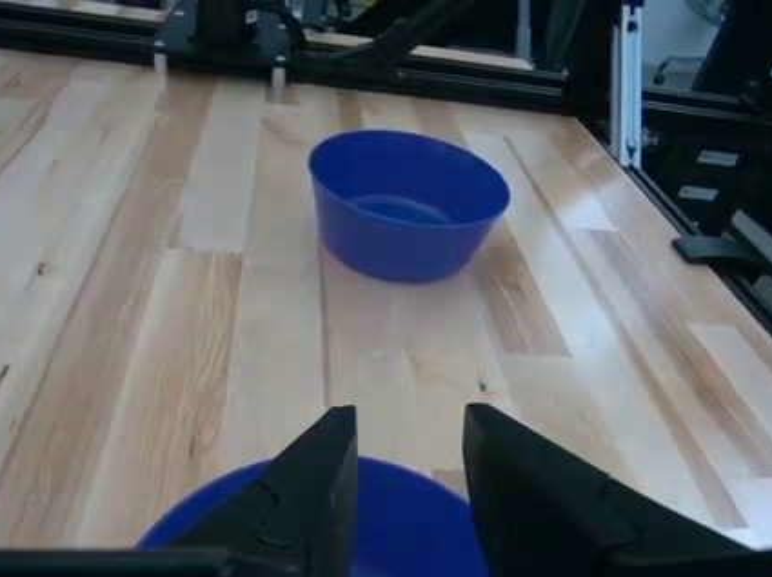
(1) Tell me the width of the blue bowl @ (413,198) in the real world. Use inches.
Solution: around 4.4in
